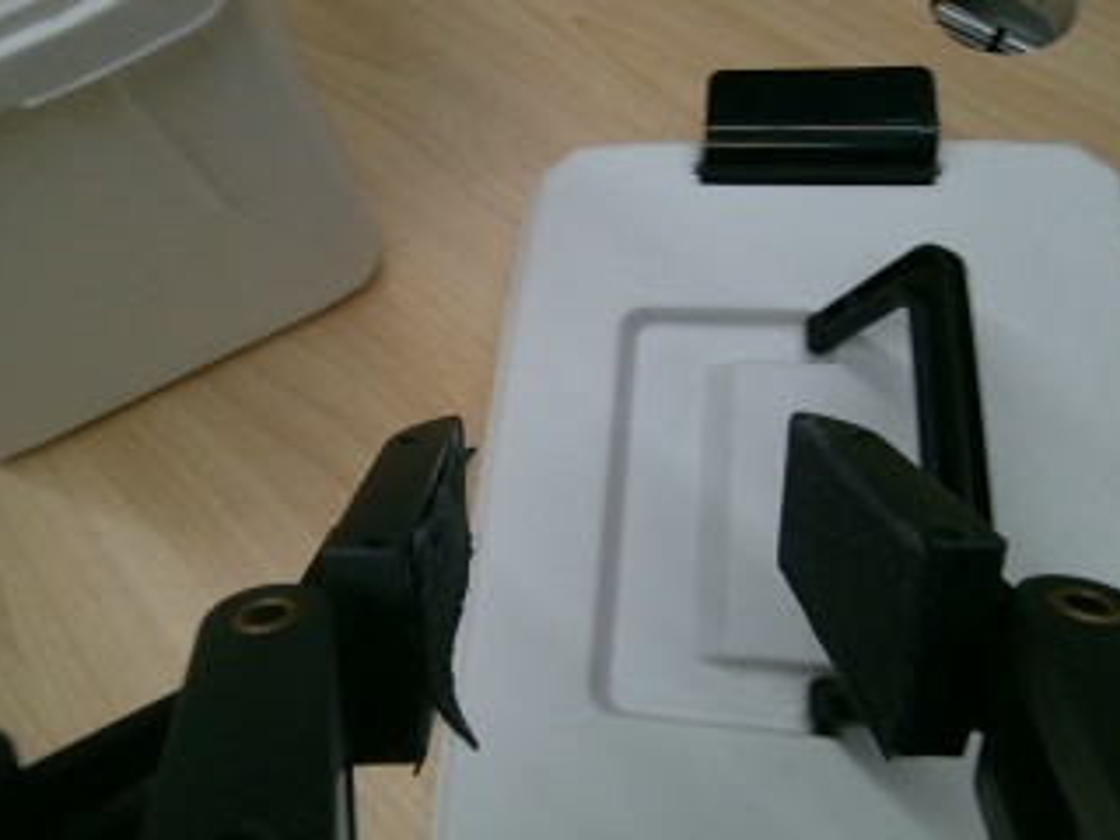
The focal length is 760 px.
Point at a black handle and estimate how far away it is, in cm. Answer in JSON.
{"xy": [918, 358], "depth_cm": 16.8}
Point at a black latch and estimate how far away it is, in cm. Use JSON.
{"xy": [820, 120], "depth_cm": 22.6}
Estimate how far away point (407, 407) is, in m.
0.248
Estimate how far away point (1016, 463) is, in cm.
19.4
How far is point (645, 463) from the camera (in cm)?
21.0
